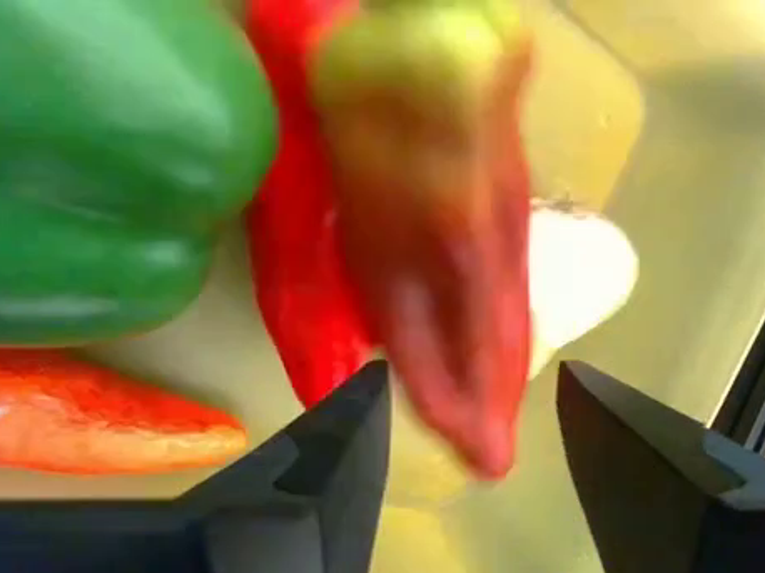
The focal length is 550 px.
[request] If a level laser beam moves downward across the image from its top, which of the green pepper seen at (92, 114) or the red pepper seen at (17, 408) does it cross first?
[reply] the green pepper
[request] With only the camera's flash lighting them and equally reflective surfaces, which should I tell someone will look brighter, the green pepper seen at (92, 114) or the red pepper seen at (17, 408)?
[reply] the green pepper
